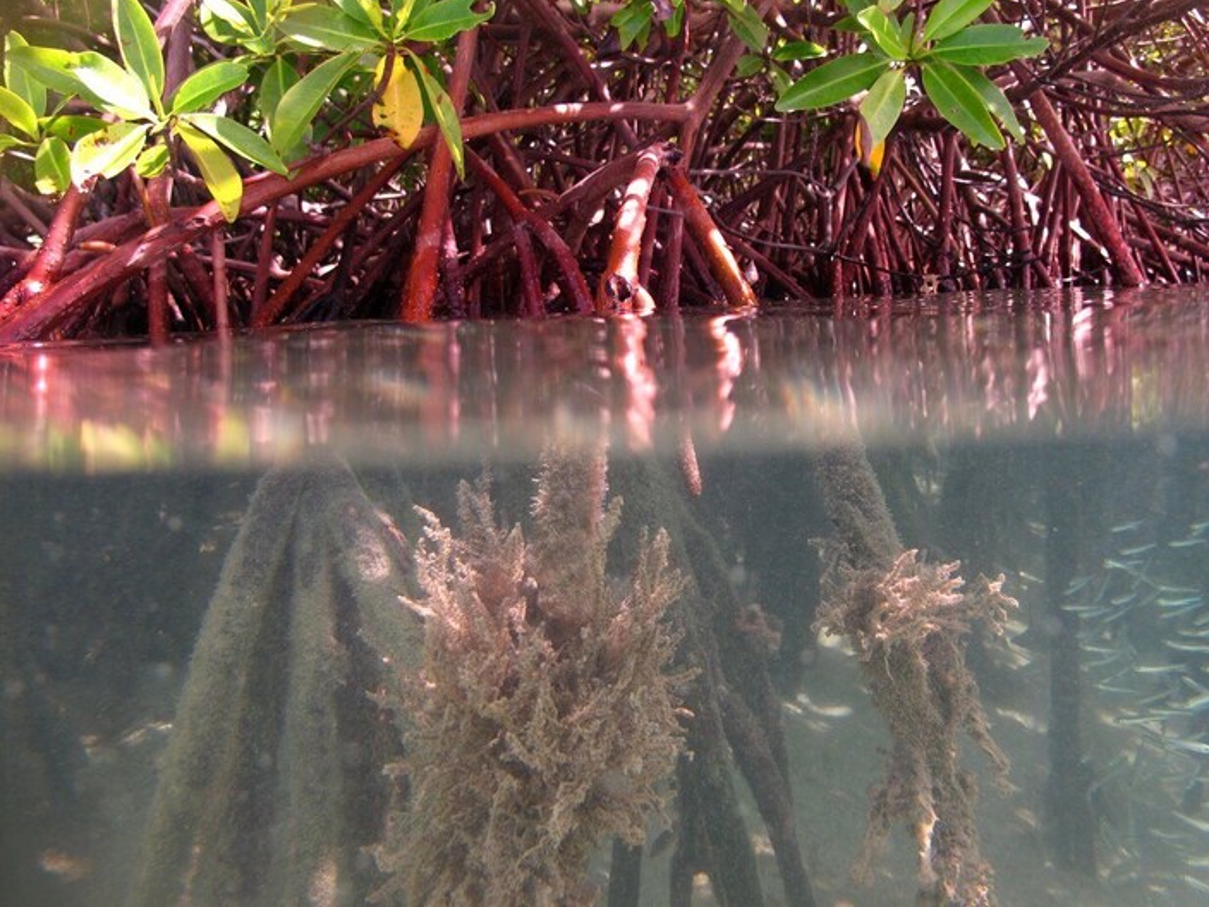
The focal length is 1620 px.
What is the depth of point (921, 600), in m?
0.895
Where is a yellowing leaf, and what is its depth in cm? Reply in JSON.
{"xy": [399, 103], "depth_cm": 133.9}
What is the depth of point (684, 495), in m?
0.927
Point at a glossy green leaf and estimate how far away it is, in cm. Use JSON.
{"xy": [988, 45], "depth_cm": 129.2}
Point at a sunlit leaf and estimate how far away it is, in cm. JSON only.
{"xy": [138, 42], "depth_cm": 128.2}
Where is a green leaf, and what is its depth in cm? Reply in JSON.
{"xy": [442, 112], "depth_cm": 135.5}
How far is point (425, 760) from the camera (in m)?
0.845
